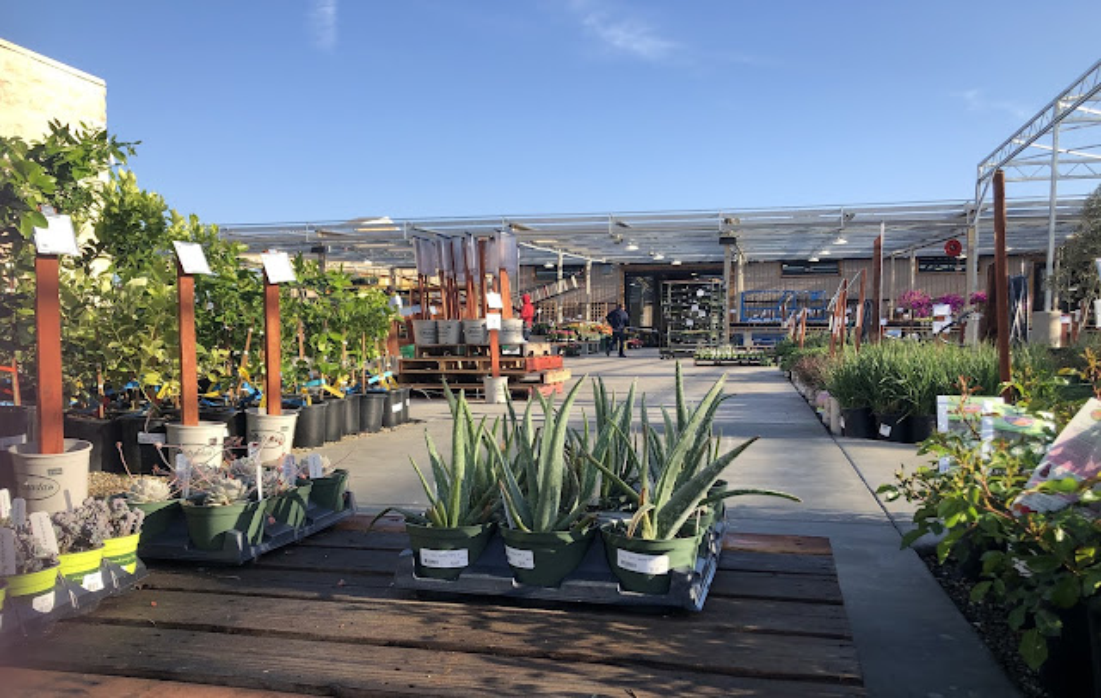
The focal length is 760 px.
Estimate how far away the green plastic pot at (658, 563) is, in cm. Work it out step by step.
Opposite edges: (600, 535), (700, 549)
Real size ≈ 24.6 cm
Apparent size = √((700 − 600)² + (549 − 535)²) = 101 px
Depth = focal length × real size / apparent size = 760 × 24.6 / 101 = 185.1 cm
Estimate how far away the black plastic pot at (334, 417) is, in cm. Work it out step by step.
Opposite edges: (334, 398), (334, 441)
Real size ≈ 35.7 cm
Apparent size = 441 − 398 = 43 px
Depth = focal length × real size / apparent size = 760 × 35.7 / 43 = 631.0 cm
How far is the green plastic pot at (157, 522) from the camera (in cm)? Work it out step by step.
Opposite edges: (129, 505), (180, 505)
Real size ≈ 16.0 cm
Apparent size = 180 − 129 = 51 px
Depth = focal length × real size / apparent size = 760 × 16.0 / 51 = 238.4 cm
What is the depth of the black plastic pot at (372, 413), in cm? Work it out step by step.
Opposite edges: (373, 393), (370, 432)
Real size ≈ 35.3 cm
Apparent size = √((373 − 370)² + (432 − 393)²) = 39 px
Depth = focal length × real size / apparent size = 760 × 35.3 / 39 = 687.9 cm
